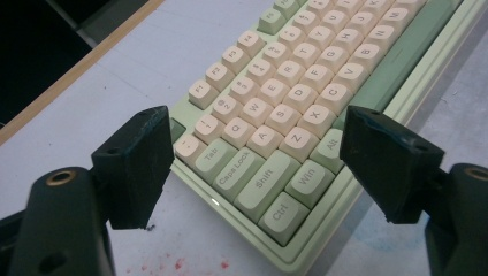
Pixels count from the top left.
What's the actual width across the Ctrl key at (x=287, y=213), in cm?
1.7 centimetres
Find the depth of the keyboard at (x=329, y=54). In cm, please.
16.9 centimetres
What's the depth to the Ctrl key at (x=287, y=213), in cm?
12.5 centimetres
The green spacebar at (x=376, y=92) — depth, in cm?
14.4 centimetres
